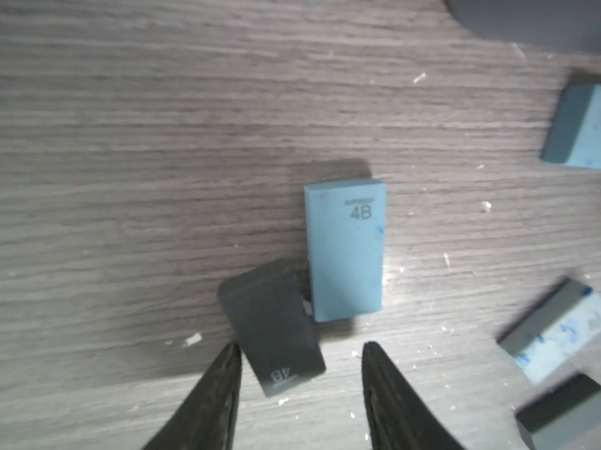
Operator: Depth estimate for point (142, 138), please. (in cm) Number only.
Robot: 7.0
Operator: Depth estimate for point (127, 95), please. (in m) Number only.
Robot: 0.066
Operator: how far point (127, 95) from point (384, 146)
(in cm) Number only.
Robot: 7.7
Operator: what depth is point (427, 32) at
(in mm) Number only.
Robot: 75
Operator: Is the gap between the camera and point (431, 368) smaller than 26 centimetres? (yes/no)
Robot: yes
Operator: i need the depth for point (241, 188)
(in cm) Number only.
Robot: 7.9
